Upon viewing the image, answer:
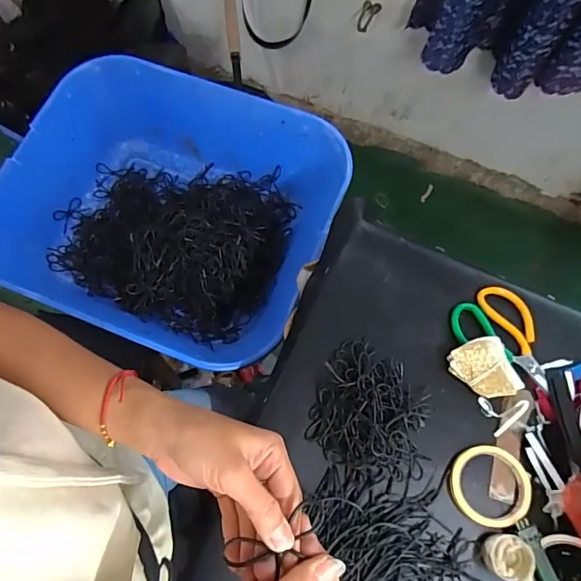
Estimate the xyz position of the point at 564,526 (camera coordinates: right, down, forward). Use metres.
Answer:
(0.320, 0.279, 0.564)

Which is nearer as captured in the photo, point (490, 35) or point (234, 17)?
point (490, 35)

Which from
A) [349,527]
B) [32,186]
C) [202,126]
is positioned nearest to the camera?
[349,527]

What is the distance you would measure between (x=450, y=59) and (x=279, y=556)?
1187 millimetres

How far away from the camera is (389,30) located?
1.32 metres

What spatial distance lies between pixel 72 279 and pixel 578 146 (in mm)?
1386

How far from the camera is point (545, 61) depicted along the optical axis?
43.83 inches

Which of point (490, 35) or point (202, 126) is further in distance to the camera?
point (490, 35)

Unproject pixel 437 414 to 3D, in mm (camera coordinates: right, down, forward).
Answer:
(191, 163, 623)

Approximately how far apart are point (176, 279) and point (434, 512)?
0.57 metres

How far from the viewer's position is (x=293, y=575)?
0.890 ft

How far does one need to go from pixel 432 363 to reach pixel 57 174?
2.636ft

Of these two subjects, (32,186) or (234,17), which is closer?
(32,186)

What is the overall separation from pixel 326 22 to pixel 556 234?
96.1 cm

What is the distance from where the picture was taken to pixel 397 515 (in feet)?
1.85

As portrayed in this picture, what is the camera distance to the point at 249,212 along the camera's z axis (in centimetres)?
96.3

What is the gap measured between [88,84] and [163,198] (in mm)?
259

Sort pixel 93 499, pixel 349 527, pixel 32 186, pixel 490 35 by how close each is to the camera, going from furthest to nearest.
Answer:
1. pixel 490 35
2. pixel 32 186
3. pixel 349 527
4. pixel 93 499

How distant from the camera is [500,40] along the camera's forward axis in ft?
4.08

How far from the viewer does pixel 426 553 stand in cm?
55.5

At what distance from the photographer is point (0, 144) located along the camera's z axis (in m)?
1.62

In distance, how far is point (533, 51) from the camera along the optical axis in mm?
1090

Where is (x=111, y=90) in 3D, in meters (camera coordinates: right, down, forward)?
(-0.363, -0.403, 0.948)
